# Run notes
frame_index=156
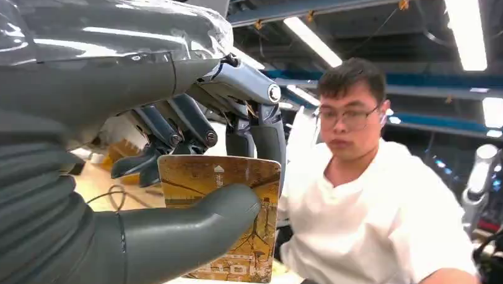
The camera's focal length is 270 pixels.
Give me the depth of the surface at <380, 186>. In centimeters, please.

60.6 cm

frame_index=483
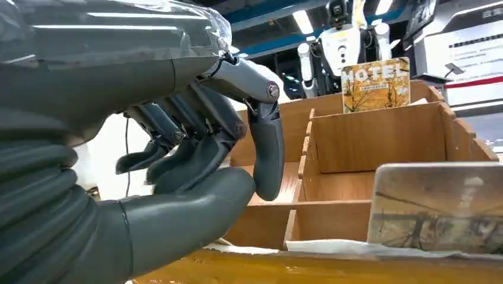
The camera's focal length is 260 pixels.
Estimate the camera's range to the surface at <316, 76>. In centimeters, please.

196.6 cm

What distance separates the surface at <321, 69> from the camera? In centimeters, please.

194.9 cm

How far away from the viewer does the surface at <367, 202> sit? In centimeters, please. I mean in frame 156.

61.3 cm

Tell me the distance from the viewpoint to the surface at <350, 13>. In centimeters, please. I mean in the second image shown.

181.1 cm

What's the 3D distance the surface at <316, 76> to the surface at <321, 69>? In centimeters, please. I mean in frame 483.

6.5 cm

